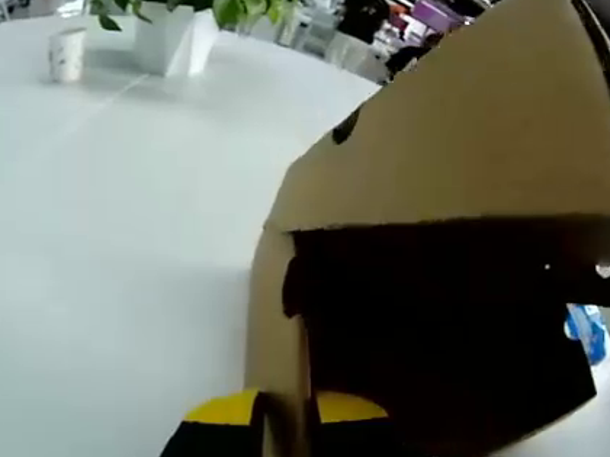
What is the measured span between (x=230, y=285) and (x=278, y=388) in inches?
4.36

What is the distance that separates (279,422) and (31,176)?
292 mm

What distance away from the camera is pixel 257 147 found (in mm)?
354

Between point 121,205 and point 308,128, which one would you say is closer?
point 121,205

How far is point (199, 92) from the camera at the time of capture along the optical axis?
417 mm

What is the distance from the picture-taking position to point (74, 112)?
0.284 metres

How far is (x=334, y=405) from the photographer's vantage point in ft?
0.289

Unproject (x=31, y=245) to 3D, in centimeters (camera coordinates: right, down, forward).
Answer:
(-19.9, 0.7, 15.8)

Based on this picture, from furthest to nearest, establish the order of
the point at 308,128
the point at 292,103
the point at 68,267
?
the point at 292,103
the point at 308,128
the point at 68,267

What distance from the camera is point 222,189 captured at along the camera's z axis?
27.7 cm

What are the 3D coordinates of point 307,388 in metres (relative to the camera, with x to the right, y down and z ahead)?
(0.001, 0.054, 0.095)

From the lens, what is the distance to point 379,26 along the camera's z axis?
2254 millimetres

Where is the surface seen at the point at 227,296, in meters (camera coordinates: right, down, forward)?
(-0.053, 0.046, 0.201)

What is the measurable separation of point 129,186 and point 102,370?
16.2 centimetres

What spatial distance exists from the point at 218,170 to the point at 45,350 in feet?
0.739

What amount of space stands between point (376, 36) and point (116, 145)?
280.8 cm

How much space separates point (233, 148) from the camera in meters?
0.332

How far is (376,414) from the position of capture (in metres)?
0.082

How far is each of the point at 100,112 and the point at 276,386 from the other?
37.1 cm

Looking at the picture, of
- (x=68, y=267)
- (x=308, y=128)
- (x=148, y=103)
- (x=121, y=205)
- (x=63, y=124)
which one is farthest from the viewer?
(x=308, y=128)

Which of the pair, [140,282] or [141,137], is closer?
[140,282]

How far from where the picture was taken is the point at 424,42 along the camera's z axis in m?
2.265

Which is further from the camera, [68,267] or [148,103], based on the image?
[148,103]
